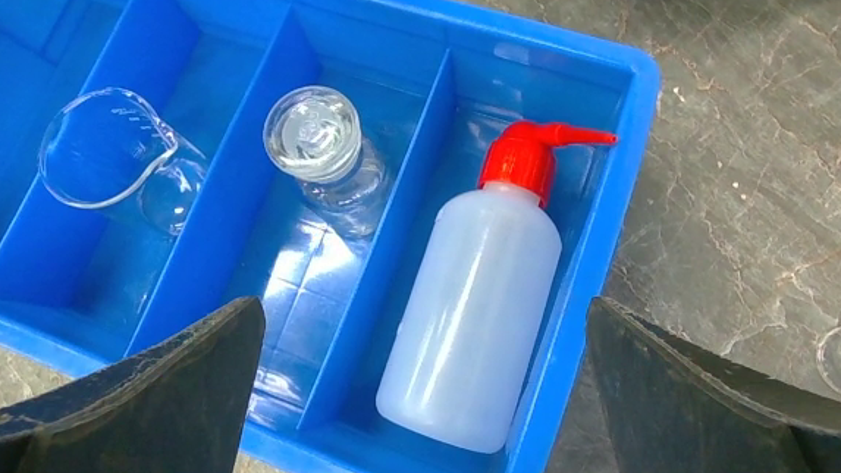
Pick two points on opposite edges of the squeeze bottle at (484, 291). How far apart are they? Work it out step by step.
Real size ≈ 14.3 cm
Endpoints: (431, 436), (545, 126)
Size in pixels = √((545 − 431)² + (436 − 126)²) = 330 px
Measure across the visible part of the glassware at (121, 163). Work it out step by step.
Real size ≈ 5.4 cm
Endpoints: (108, 210), (141, 98)
Size in pixels = √((141 − 108)² + (210 − 98)²) = 117 px
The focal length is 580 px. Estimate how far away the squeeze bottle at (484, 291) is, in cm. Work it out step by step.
Depth = focal length × real size ÷ size in pixels = 580 × 14.3 ÷ 330 = 25.1 cm
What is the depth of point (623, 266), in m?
0.294
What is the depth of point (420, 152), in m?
0.269
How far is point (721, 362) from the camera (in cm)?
9.9
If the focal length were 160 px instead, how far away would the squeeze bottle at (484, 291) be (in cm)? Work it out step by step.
Depth = focal length × real size ÷ size in pixels = 160 × 14.3 ÷ 330 = 6.9 cm
